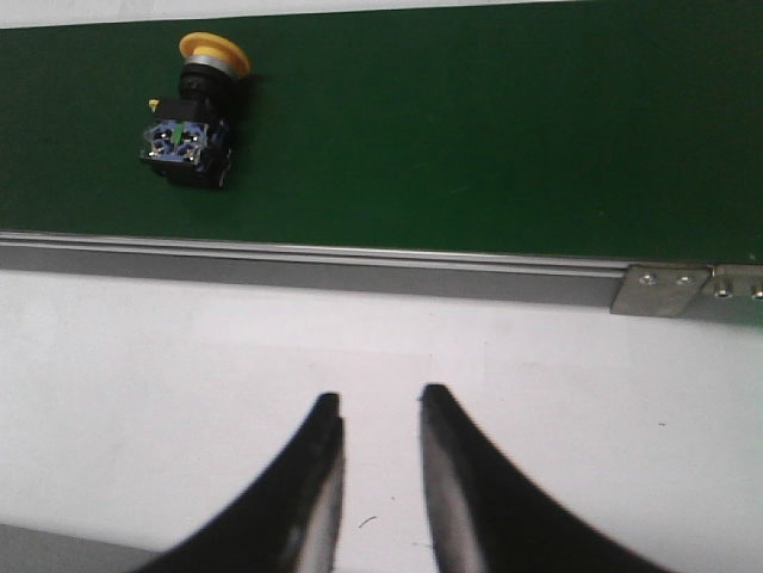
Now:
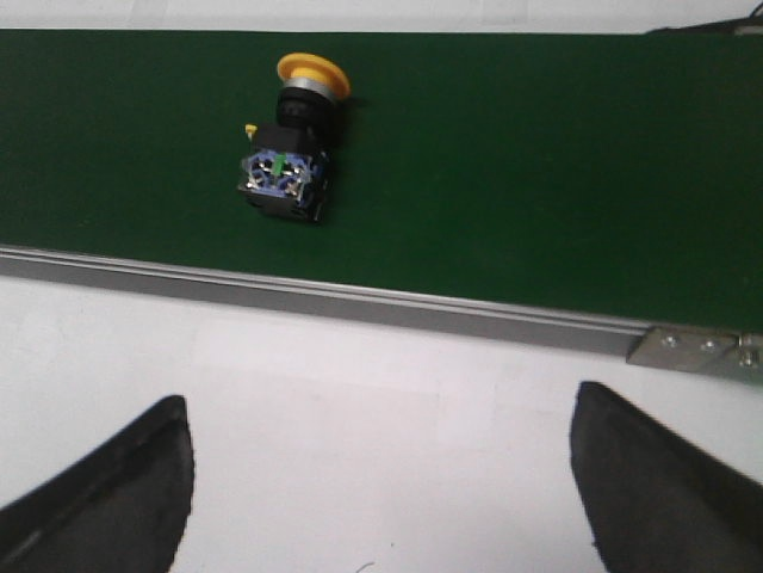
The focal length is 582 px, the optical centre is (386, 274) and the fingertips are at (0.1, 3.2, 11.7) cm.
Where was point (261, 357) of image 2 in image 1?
[257, 331]
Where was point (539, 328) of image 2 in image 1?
[523, 281]
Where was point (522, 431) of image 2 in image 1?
[513, 383]
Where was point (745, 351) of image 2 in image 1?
[719, 282]
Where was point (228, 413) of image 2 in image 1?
[229, 386]
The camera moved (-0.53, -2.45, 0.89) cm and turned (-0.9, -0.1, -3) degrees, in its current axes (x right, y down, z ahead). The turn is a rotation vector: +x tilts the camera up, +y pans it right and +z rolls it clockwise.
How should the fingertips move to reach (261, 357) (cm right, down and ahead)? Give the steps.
Match in image 1: (257, 331)
Lens distortion: small
Corrected for the turn = (257, 331) rotated by (0.9, 0.1, 3) degrees = (256, 315)
Shift in y = 315 - 357 = -42 px
Pixels from centre = 315 - 274 = 41 px
Depth = (focal length * move down - pixels from centre * move ahead) / shift = (582 * (-2.45) - 41 * 0.89) / (-42) = (-1425.9 - 36.49) / (-42) = -1462.39 / (-42) = 34.8 cm
Right of the camera = (x - centre x) * depth / focal length = (261 - 386) * 34.8 / 582 = -7.5 cm
Down from the camera = (y - centre y) * depth / focal length = (357 - 274) * 34.8 / 582 = 5.0 cm
From the fingertips = (right, down, depth) - fingertips = (-7.5, 5.0, 34.8) - (0.1, 3.2, 11.7) = (-7.6, 1.8, 23.1) cm
If I closed now, would that point be between the fingertips? no
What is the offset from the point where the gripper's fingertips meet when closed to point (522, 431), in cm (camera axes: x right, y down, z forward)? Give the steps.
Match in image 1: (513, 383)
Lens distortion: small
Corrected for the turn = (513, 383) rotated by (0.9, 0.1, 3) degrees = (508, 380)
Shift in y = 380 - 431 = -51 px
Pixels from centre = 380 - 274 = 106 px
Depth = (focal length * move down - pixels from centre * move ahead) / shift = (582 * (-2.45) - 106 * 0.89) / (-51) = (-1425.9 - 94.34) / (-51) = -1520.24 / (-51) = 29.8 cm
Right of the camera = (x - centre x) * depth / focal length = (522 - 386) * 29.8 / 582 = 7.0 cm
Down from the camera = (y - centre y) * depth / focal length = (431 - 274) * 29.8 / 582 = 8.0 cm
From the fingertips = (right, down, depth) - fingertips = (7.0, 8.0, 29.8) - (0.1, 3.2, 11.7) = (6.9, 4.8, 18.1) cm
If I closed now, would that point be between the fingertips? no
